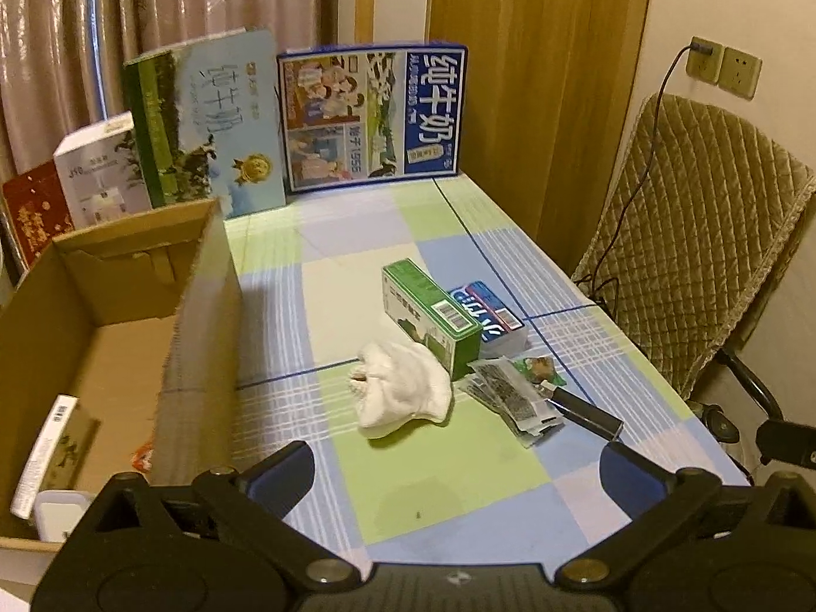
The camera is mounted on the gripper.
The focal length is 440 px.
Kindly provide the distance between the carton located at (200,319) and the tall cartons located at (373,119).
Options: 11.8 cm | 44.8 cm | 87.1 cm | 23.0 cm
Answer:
44.8 cm
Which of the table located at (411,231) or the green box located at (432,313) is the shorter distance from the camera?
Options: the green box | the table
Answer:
the green box
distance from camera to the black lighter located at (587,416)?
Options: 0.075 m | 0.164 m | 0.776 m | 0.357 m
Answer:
0.357 m
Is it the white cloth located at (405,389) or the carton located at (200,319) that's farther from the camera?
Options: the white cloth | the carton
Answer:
the white cloth
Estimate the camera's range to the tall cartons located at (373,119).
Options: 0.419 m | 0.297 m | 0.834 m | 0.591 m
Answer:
0.591 m
